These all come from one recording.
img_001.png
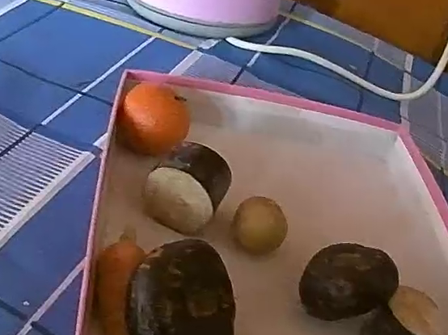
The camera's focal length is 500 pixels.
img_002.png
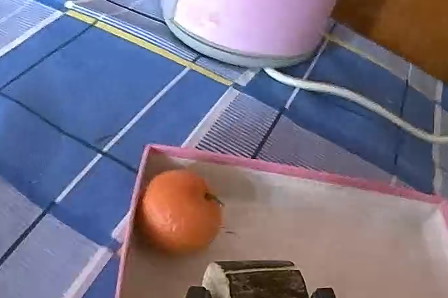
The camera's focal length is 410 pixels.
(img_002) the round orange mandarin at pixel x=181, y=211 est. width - 3.8 centimeters
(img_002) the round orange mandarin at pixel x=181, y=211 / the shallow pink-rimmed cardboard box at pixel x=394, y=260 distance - 13.7 centimeters
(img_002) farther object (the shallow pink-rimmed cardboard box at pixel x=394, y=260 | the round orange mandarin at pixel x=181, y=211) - the shallow pink-rimmed cardboard box
